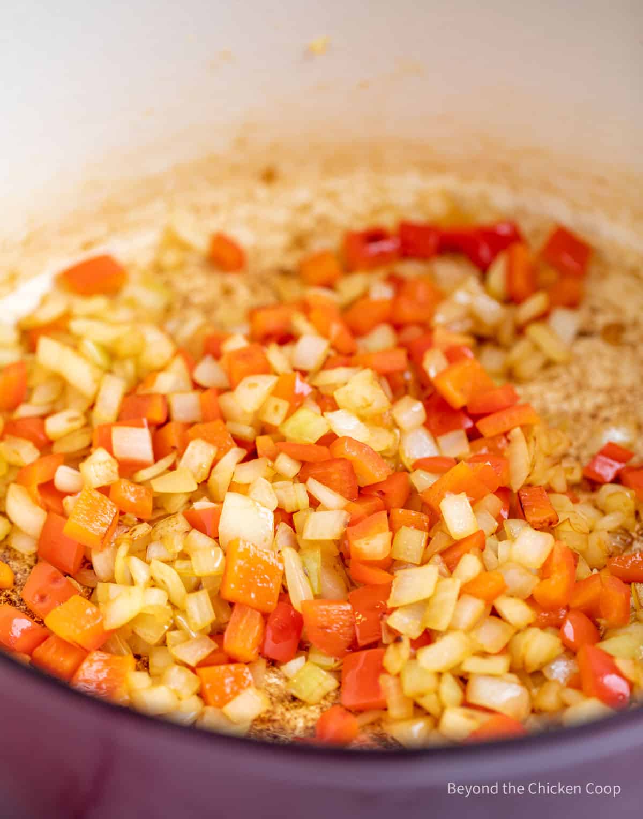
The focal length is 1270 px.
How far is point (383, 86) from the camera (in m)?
0.304
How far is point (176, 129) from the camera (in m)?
0.301
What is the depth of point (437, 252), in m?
0.312
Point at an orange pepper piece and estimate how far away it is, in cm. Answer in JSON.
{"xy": [252, 575], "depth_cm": 22.7}
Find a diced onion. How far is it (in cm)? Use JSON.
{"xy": [296, 578], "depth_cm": 22.9}
